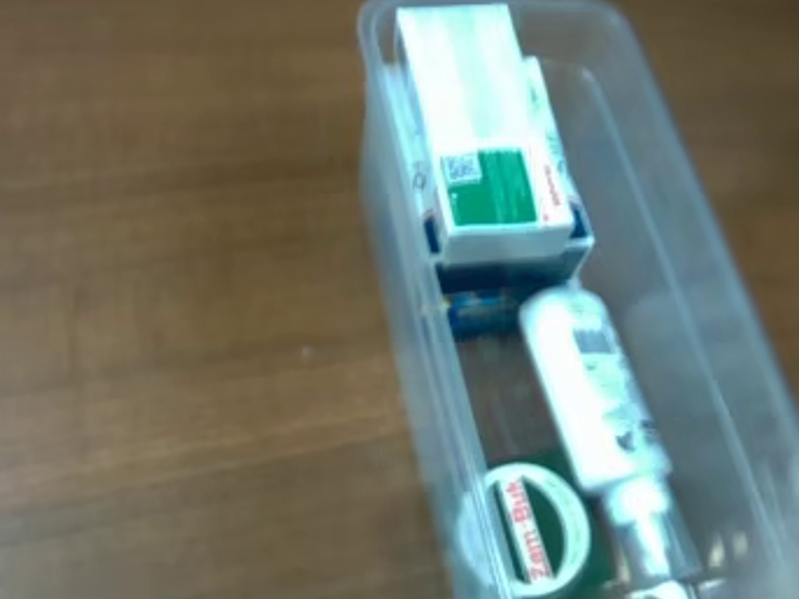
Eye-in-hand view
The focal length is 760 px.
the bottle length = 6 inches
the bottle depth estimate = 13 inches
